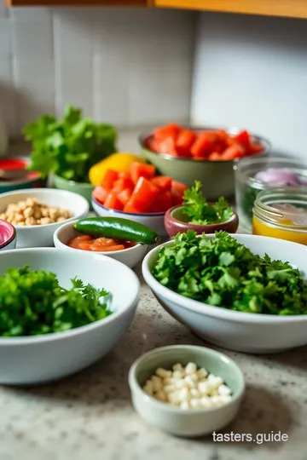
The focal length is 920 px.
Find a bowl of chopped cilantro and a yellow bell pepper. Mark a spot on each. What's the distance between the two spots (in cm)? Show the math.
Bowl of chopped cilantro: pixel (200, 215), depth ≈ 108.5 cm
Yellow bell pepper: pixel (112, 164), depth ≈ 122.8 cm
Difference in the image plane ≈ 13.1 cm
Depth difference = 122.8 − 108.5 = 14.3 cm
Total distance = √(difference in the image plane² + depth difference²) = √(13.1² + 14.3²) = 19.4 cm
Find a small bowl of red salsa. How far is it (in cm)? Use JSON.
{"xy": [99, 244], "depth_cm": 105.6}
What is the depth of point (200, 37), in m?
1.543
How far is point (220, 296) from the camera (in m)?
0.900
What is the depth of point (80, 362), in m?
0.861
